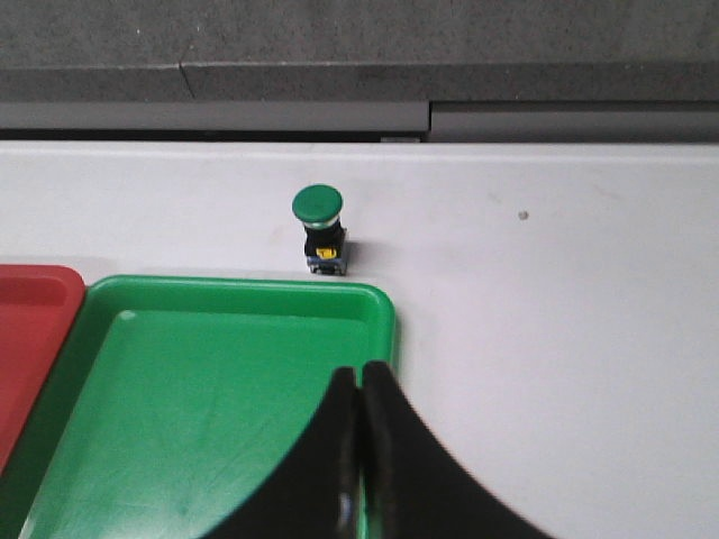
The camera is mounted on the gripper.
fingertips to the green tray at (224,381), forward component along the gripper's axis only, in centimeters? Round it. 26 centimetres.
How far left/right must the TCP travel to sit in line with the green button, in centimeters? Round it. Left by 3 centimetres.
What's the camera's distance to the green button, in centimeters? Round it. 42 centimetres.
need to line the fingers up with the green tray, which way, left or right? Left.
